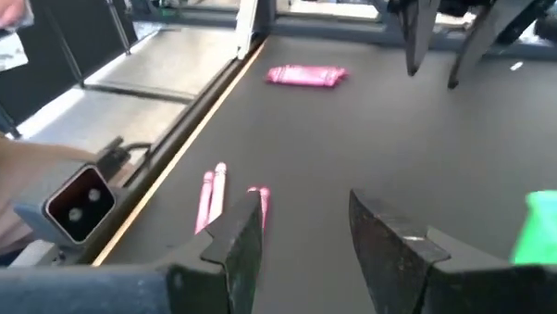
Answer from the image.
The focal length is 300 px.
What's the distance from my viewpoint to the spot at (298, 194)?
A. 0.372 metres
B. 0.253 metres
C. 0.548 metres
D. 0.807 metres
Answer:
B
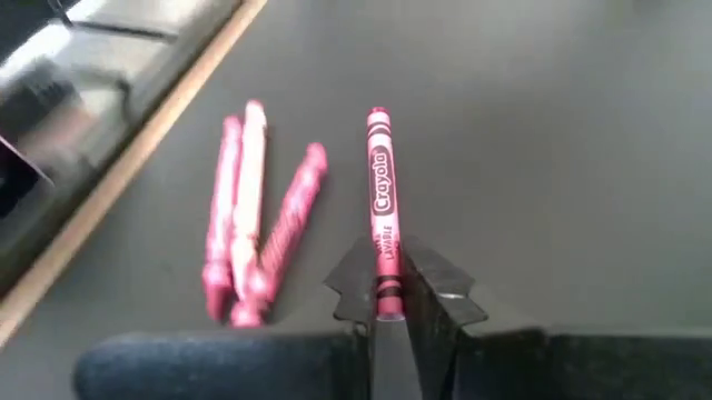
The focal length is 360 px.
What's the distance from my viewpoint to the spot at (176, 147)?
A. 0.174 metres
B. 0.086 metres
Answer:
A
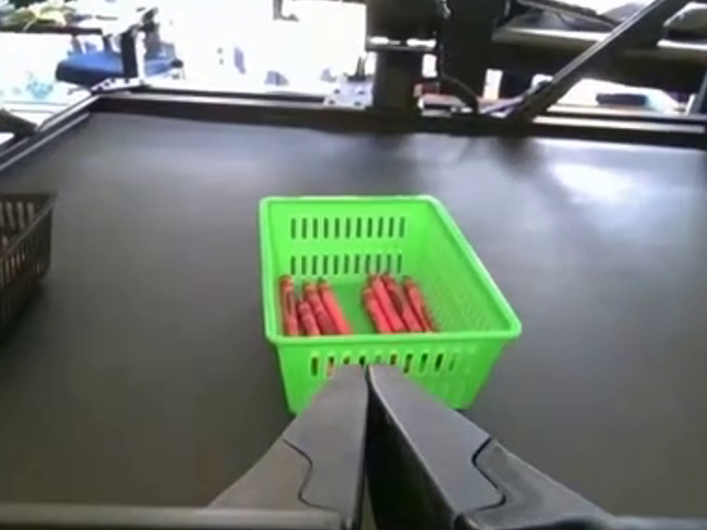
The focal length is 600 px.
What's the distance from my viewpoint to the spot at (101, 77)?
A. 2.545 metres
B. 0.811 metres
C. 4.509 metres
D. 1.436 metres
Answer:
A
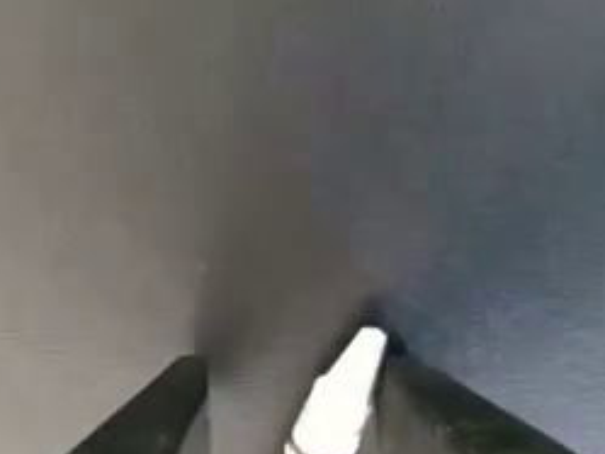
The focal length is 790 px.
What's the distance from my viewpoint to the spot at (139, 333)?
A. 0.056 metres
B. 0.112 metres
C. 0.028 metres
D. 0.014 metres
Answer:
B
